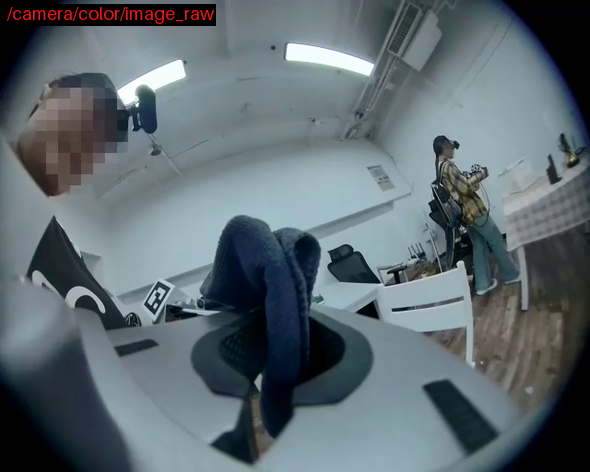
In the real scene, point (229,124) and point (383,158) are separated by 2.95 m, point to point.
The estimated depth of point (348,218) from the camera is 2.03 m.
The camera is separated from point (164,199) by 1.64 m.
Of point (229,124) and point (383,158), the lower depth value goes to point (229,124).
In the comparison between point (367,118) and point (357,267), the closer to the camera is point (357,267).
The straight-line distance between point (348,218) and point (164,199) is 2.79 m.
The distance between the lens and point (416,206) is 2.19 m.
